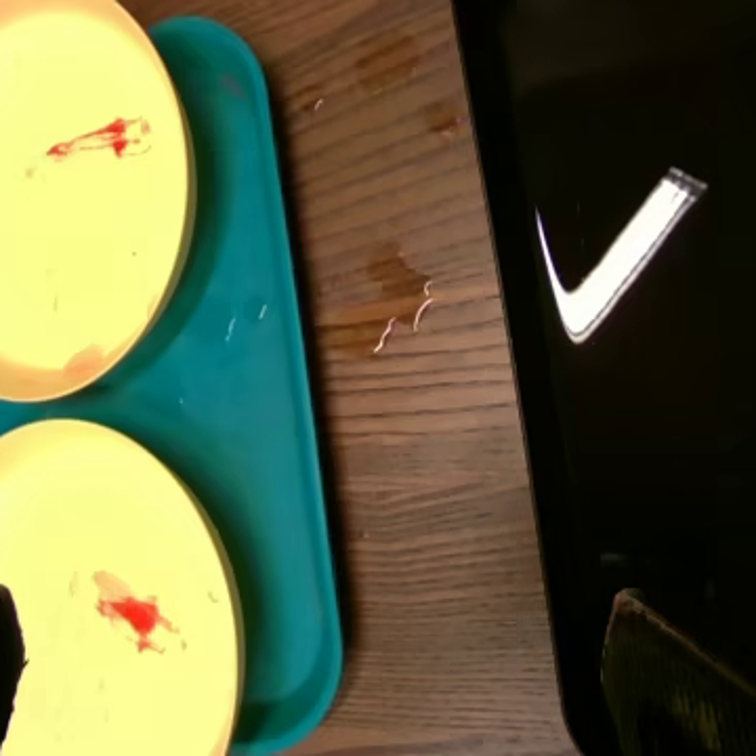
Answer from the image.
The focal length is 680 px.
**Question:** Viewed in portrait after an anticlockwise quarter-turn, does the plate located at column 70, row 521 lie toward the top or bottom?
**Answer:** bottom

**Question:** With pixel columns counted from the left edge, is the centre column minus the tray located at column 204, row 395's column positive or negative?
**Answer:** positive

